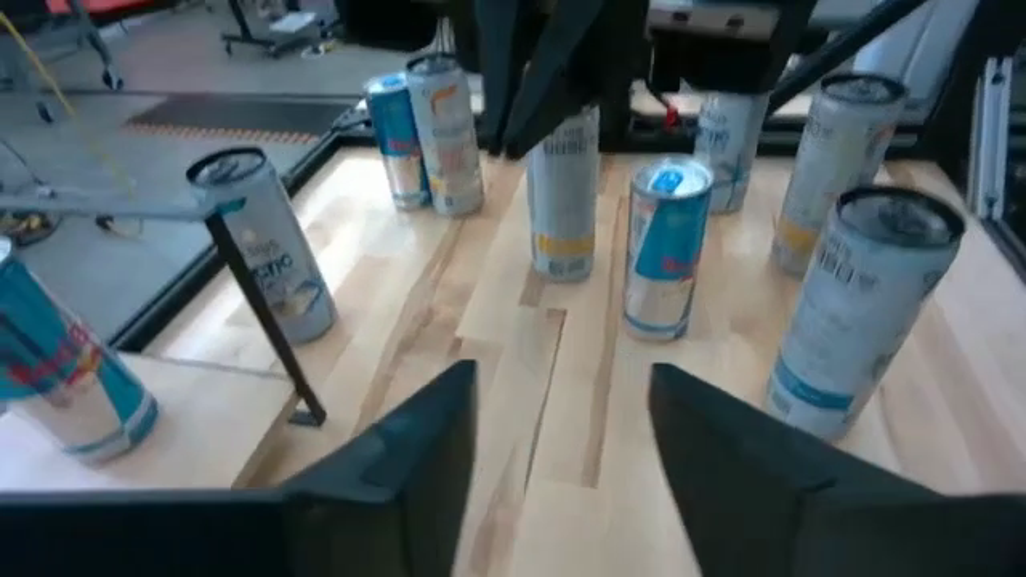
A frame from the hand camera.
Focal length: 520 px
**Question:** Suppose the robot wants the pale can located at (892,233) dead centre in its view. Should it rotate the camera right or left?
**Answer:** Right

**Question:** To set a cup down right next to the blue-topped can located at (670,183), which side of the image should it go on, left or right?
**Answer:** Right

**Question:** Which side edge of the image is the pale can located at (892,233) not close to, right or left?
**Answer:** Left

